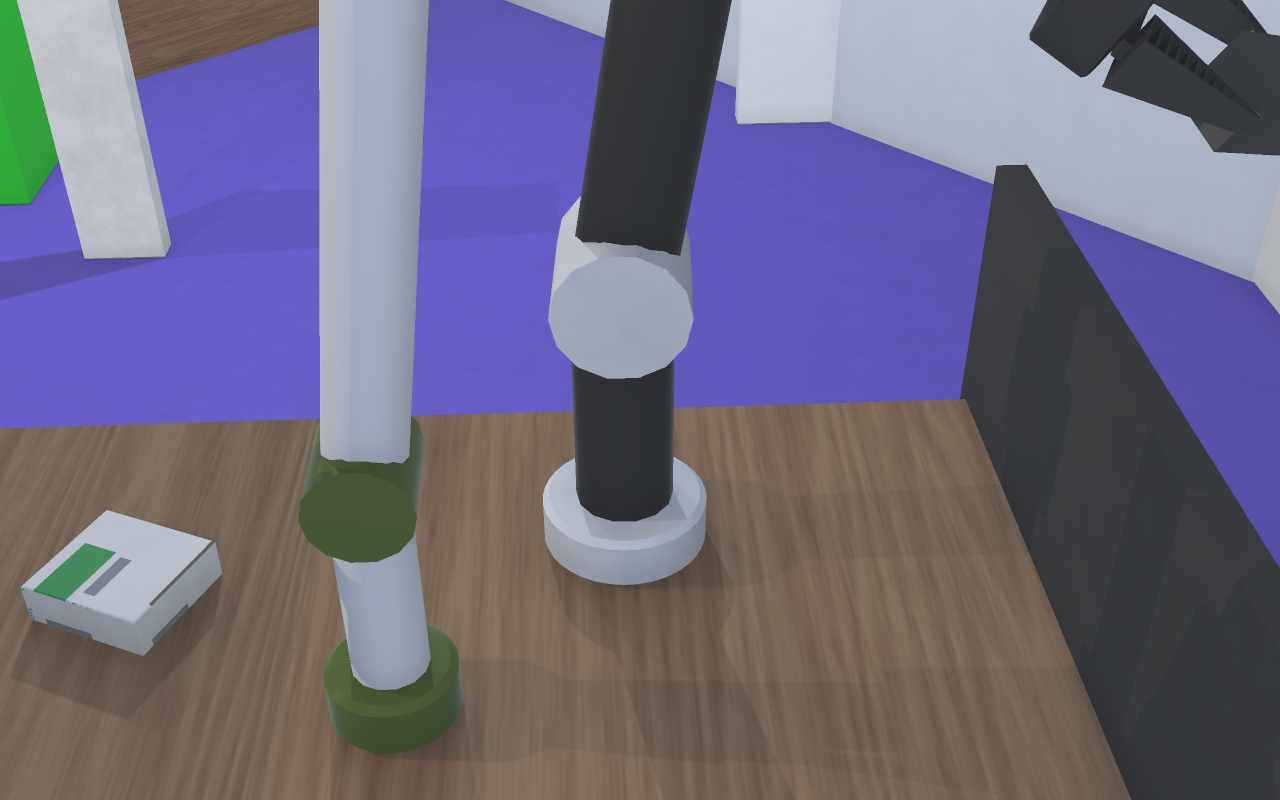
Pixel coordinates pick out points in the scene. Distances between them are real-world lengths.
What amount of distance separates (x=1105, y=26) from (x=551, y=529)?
0.415 meters

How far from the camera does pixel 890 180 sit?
2.891m

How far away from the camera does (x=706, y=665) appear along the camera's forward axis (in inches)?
30.99

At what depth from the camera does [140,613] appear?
30.87 inches

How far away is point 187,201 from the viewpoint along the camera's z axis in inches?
111.12

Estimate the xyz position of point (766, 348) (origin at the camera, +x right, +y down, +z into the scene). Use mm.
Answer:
(214, -87, 2374)

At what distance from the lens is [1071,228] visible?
2.720m

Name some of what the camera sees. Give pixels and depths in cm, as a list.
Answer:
- box (122, 582): 80.5 cm

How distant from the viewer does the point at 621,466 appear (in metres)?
0.812

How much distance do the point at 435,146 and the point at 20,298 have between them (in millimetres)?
919

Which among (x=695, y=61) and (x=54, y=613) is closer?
(x=695, y=61)

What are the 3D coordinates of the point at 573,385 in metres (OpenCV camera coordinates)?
(-0.038, -0.008, 0.809)

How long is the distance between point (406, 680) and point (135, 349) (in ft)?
5.970

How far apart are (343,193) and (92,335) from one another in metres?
2.021

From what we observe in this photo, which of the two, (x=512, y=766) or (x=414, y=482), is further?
(x=512, y=766)

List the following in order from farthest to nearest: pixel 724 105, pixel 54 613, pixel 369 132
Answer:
pixel 724 105 > pixel 54 613 > pixel 369 132

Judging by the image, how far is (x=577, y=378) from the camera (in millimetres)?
794

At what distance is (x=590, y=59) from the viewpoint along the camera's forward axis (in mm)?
3437
